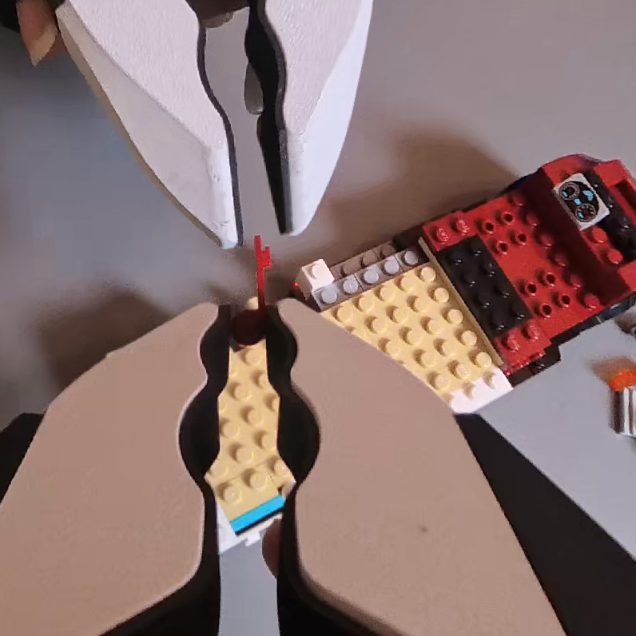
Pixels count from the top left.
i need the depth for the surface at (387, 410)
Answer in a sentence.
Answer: In this image, the depth of the surface at (387, 410) is roughly 9.8 cm.
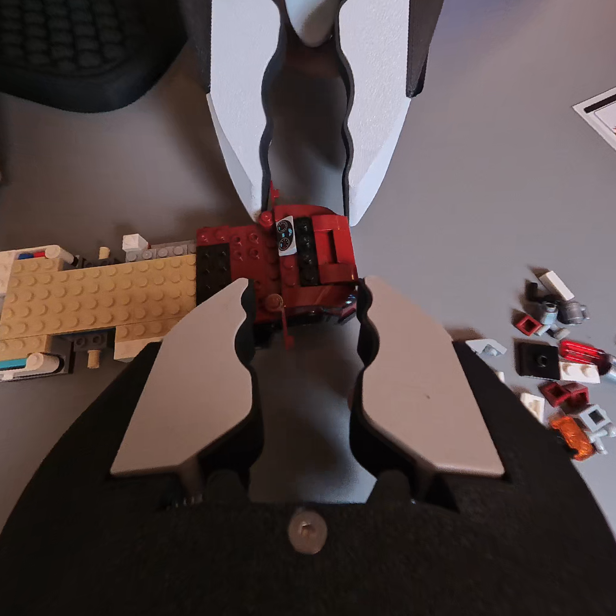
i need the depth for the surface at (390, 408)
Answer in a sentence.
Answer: In this image, the depth of the surface at (390, 408) is roughly 7.4 cm.
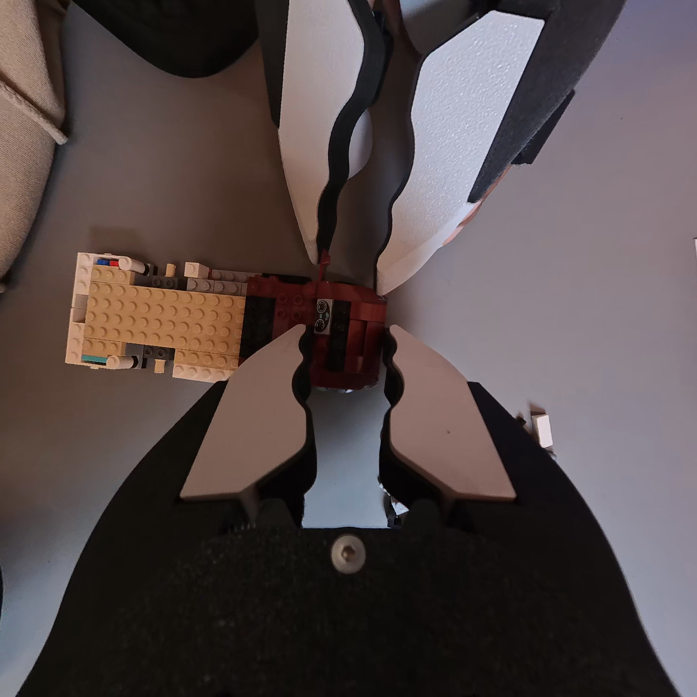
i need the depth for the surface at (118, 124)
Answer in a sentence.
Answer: In this image, the depth of the surface at (118, 124) is roughly 18.8 cm.
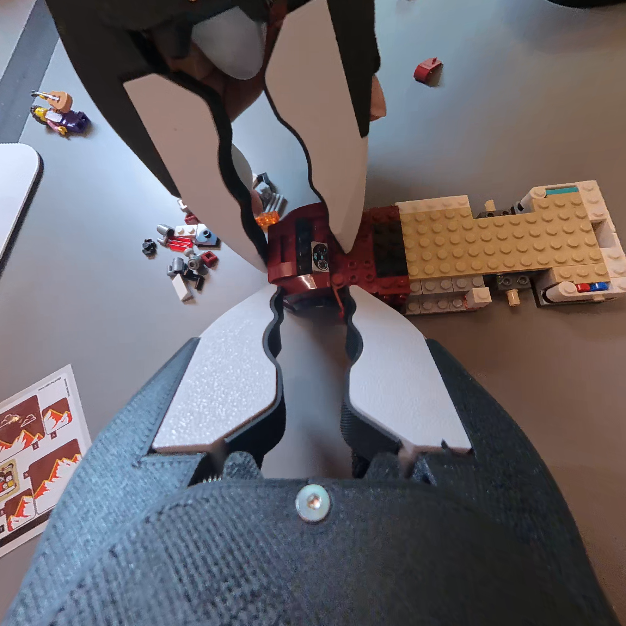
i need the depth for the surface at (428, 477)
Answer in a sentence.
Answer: In this image, the depth of the surface at (428, 477) is roughly 5.9 cm.
